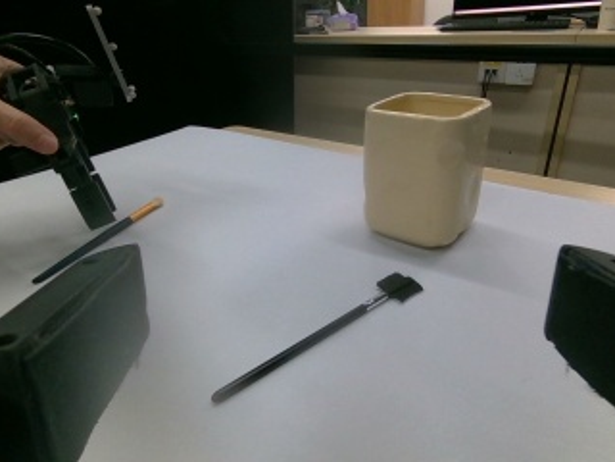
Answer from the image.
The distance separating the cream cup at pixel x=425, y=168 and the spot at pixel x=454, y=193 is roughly 3.2 centimetres.
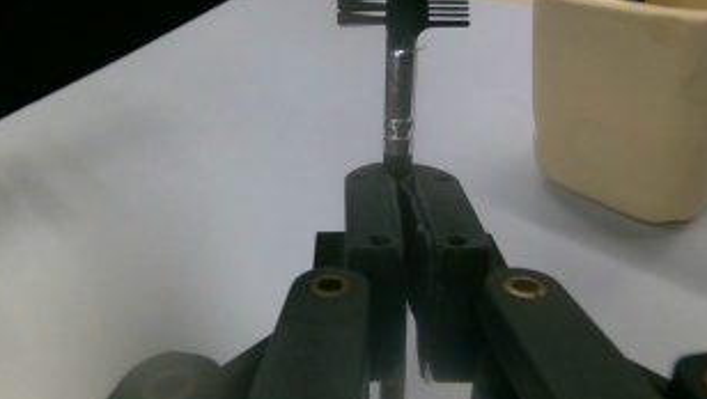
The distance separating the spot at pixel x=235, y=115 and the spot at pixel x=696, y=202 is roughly 31.5 centimetres.
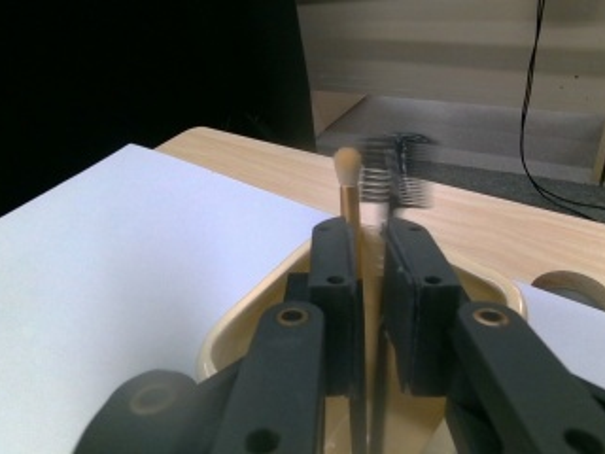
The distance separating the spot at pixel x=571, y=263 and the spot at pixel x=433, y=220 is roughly 10.8 centimetres.
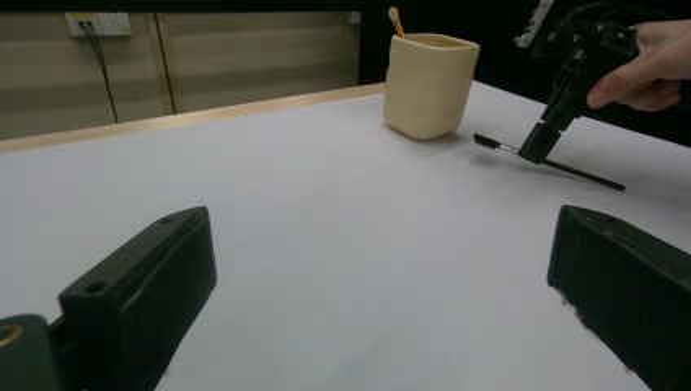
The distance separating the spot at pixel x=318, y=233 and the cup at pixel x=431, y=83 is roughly 22.4 centimetres.
